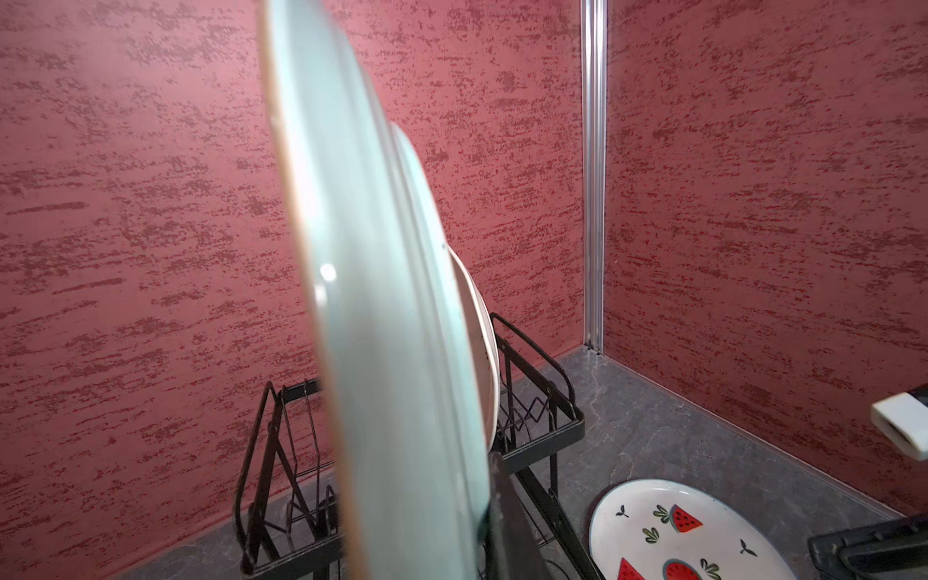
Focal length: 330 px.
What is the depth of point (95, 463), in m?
0.444
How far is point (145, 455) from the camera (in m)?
0.468
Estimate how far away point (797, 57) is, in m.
0.414
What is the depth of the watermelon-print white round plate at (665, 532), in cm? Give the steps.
Actual size ≈ 19.5 cm
Edges: (589, 529), (756, 529)
Apparent size = 756 − 589 = 167 px
Depth = focal length × actual size / apparent size = 330 × 19.5 / 167 = 38.5 cm
